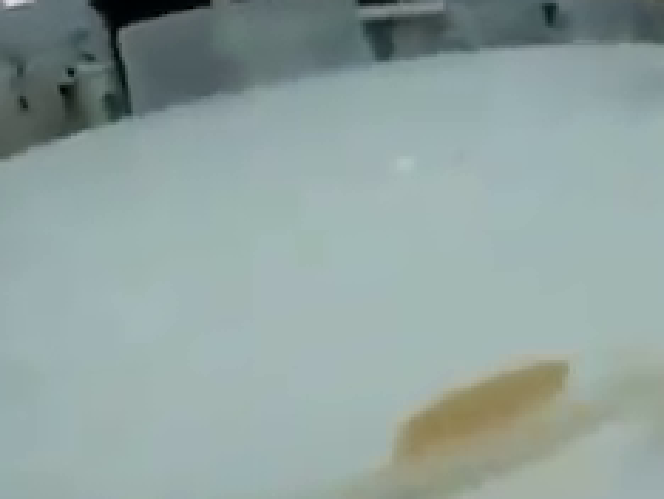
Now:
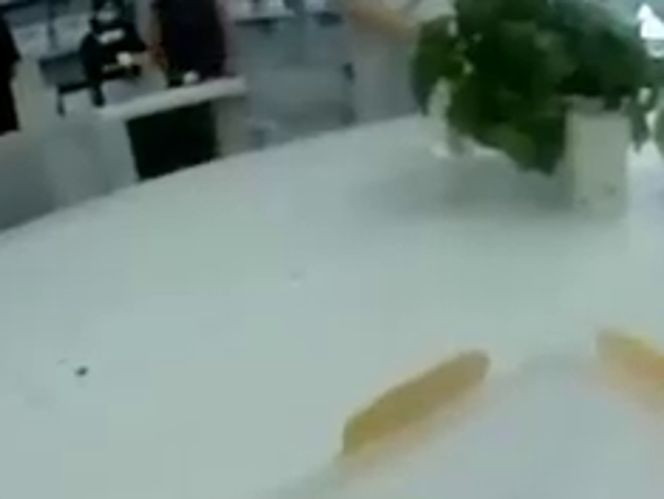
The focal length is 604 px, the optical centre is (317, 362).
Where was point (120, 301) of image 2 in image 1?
[457, 125]
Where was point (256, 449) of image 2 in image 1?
out of view
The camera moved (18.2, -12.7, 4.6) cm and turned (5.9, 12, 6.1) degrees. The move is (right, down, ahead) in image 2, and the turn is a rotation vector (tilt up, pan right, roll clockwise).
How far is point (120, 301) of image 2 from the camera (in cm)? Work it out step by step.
In image 1: (457, 125)
Lens distortion: too large to triangulate
Estimated depth ≈ 54.6 cm
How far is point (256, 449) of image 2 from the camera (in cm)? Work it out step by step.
In image 1: out of view, so can't triangulate
Estimated depth ≈ 33.5 cm
